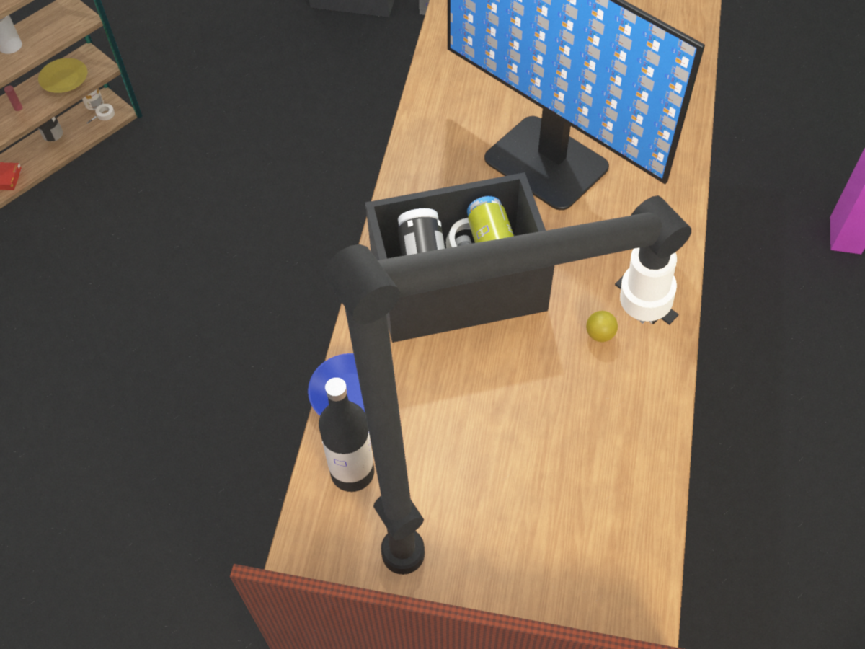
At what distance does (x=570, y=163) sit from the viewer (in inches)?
82.99

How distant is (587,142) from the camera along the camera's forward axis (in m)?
2.151

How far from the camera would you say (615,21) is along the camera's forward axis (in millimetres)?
1710

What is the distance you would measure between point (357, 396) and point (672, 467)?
22.22 inches

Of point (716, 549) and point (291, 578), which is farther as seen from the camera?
point (716, 549)

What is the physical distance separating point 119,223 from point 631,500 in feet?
6.652

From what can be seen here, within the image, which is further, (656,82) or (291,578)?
(656,82)

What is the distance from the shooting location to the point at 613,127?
6.206 feet

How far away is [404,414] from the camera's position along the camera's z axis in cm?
181.5

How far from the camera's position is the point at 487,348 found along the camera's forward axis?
1.885 metres

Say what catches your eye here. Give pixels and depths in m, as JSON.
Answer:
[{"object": "bottle", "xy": [346, 440], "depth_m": 1.577}]

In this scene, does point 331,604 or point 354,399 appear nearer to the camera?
point 331,604

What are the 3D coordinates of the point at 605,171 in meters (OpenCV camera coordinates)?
(0.354, -0.312, 2.096)

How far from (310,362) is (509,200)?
1124 millimetres

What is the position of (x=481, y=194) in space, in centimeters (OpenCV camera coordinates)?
(9.1, -24.1, 189.2)

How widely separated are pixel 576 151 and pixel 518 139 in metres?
0.123

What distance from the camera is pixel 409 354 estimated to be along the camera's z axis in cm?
188.1

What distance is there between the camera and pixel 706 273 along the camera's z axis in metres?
3.021
